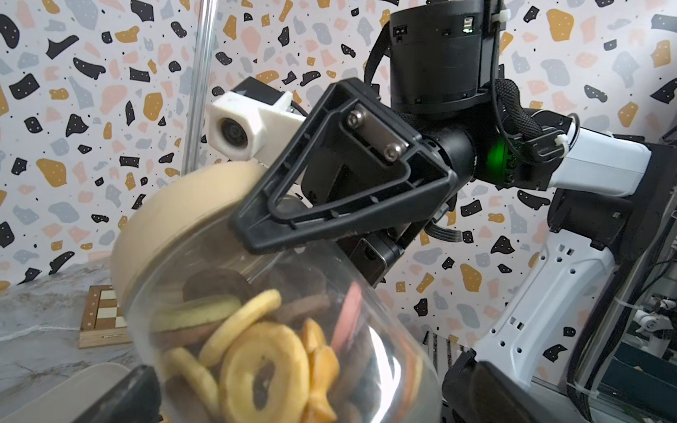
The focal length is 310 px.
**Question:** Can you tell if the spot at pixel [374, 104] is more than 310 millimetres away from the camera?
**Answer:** No

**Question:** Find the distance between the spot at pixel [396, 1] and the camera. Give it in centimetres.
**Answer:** 67.7 centimetres

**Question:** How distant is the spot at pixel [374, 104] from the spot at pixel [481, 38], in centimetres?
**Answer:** 9.5 centimetres

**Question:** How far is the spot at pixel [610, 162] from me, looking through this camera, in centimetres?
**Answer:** 33.0 centimetres

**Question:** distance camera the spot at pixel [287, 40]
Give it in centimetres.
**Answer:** 74.7 centimetres

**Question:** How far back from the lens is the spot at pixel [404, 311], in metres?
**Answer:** 0.771 metres

